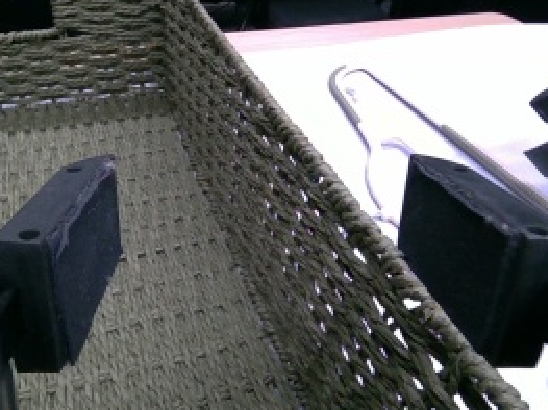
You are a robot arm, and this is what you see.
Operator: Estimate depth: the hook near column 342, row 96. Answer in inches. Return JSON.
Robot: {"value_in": 18.1}
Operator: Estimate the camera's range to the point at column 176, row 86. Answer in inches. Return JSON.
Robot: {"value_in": 14.3}
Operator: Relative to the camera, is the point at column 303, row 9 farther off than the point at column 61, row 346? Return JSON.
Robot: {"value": true}
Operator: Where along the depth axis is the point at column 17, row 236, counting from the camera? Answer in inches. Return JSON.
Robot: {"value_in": 2.7}
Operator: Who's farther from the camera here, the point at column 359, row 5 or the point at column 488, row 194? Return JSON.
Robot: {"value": "point at column 359, row 5"}
